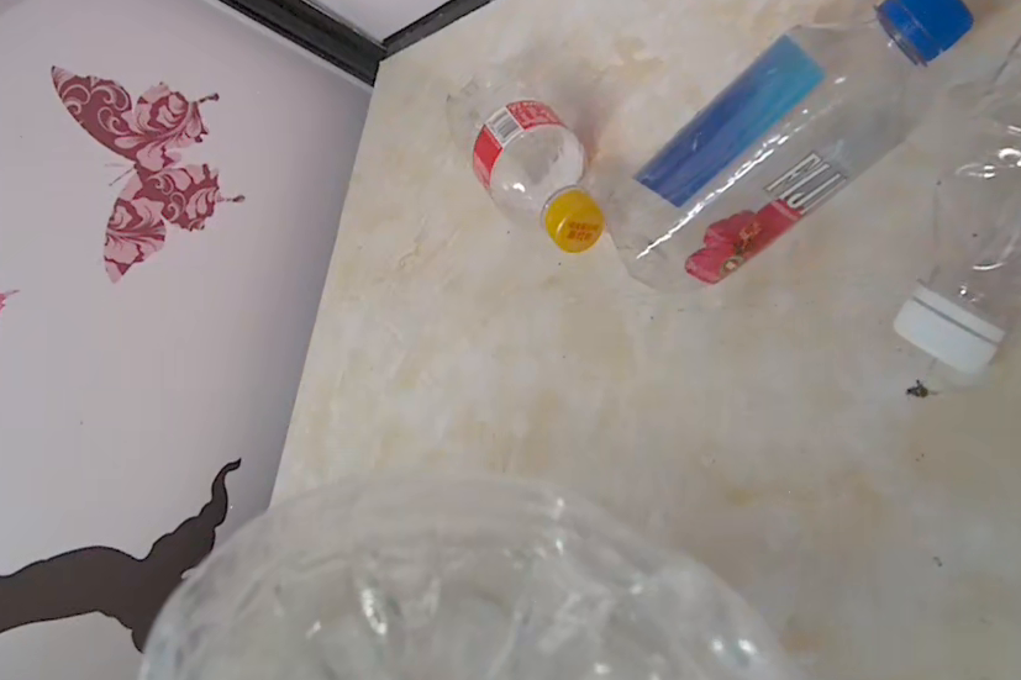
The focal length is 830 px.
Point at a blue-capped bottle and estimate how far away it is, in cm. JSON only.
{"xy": [835, 95], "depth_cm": 38.3}
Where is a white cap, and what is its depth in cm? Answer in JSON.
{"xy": [941, 326], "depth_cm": 29.3}
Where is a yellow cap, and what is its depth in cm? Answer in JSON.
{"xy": [570, 219], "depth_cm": 45.6}
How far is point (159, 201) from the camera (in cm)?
75.2
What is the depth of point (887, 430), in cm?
32.7
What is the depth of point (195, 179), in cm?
77.3
